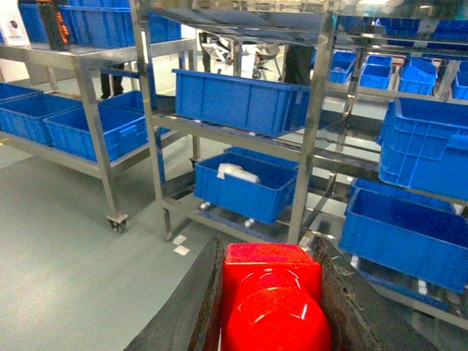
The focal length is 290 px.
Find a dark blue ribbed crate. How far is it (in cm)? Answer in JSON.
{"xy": [241, 99], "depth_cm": 103.3}
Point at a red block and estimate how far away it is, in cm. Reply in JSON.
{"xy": [272, 295], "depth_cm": 7.7}
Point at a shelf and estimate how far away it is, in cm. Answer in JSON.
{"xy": [314, 124], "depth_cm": 86.3}
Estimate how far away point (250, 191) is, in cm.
126.4
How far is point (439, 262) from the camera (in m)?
1.00
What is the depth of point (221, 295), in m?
0.09
